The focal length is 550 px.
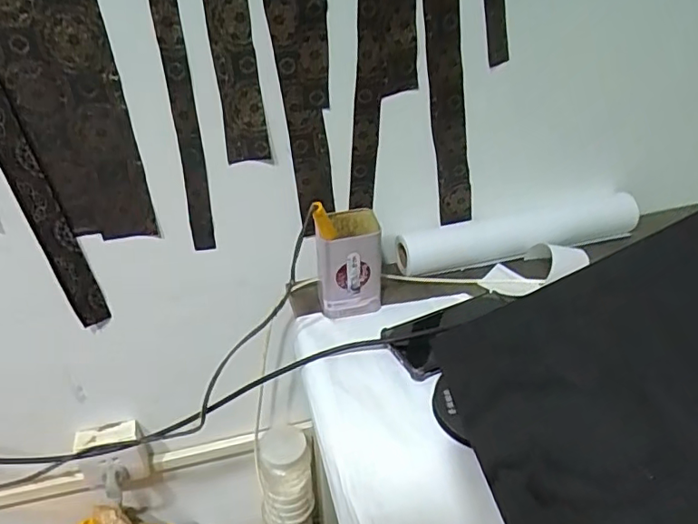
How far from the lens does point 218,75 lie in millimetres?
586

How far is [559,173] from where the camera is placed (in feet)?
2.457

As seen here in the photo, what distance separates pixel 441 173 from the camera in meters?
0.726

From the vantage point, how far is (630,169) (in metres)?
0.742

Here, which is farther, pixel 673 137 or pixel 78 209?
pixel 673 137

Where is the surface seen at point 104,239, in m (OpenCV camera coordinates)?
(-0.290, -0.026, 0.657)

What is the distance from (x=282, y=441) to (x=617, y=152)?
2.060 ft

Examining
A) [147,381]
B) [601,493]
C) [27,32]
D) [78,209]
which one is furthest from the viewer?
[147,381]

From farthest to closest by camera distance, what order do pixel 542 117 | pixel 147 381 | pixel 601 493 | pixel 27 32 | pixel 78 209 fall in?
pixel 147 381 → pixel 542 117 → pixel 78 209 → pixel 27 32 → pixel 601 493

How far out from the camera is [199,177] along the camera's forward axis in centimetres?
64.3

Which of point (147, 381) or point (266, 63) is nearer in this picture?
point (266, 63)

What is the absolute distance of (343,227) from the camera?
664 mm

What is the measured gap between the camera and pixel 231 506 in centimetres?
103.8

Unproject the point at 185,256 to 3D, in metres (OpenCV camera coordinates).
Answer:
(-0.208, -0.007, 0.702)

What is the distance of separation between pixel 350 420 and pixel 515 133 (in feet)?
1.386

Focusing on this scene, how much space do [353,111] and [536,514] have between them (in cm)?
53.5

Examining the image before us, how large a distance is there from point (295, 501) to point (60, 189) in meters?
0.578

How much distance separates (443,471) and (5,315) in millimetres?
557

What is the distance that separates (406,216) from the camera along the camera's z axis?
0.749 metres

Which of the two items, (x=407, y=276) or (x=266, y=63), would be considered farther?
(x=407, y=276)

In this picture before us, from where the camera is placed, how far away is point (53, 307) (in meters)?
0.687

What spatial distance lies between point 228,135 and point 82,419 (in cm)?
47.3

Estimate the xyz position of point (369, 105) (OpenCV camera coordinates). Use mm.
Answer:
(24, -183, 647)
